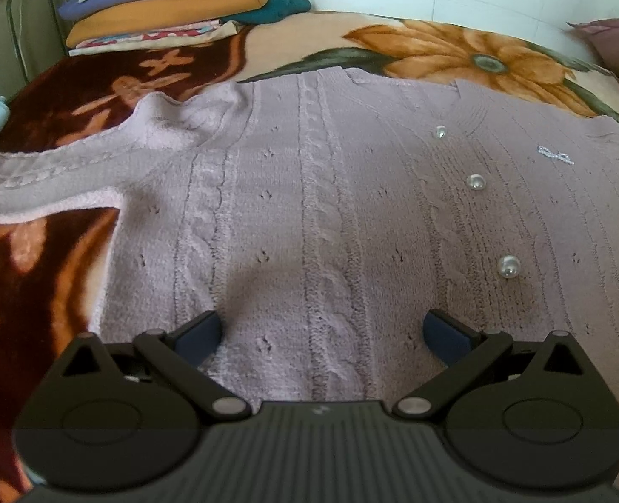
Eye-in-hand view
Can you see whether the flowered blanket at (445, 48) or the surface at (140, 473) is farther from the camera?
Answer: The flowered blanket at (445, 48).
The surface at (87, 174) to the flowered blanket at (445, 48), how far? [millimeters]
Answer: Approx. 580 mm.
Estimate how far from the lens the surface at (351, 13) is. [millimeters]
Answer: Approx. 525 mm.
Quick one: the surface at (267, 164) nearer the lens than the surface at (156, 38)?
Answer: Yes.
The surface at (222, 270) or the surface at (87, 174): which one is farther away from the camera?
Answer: The surface at (87, 174).
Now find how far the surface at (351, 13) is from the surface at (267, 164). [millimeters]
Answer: Approx. 545 mm.
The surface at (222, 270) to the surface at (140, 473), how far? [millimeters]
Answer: Approx. 131 mm.
